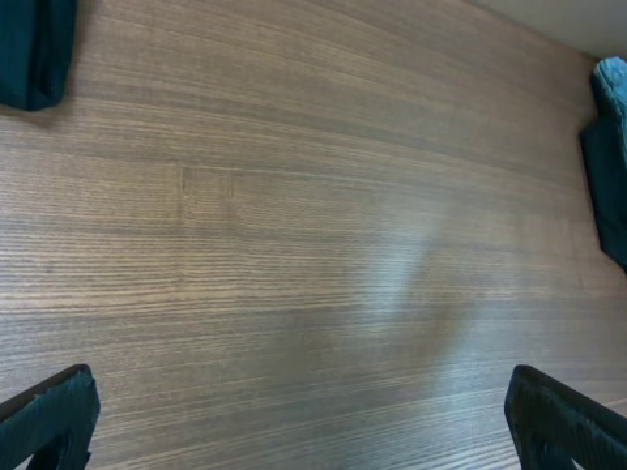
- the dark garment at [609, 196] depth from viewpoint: 58 centimeters.
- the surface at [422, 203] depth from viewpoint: 41 centimeters.
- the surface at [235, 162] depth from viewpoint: 32 centimeters.
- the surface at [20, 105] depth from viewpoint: 24 centimeters.
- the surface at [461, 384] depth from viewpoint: 38 centimeters.
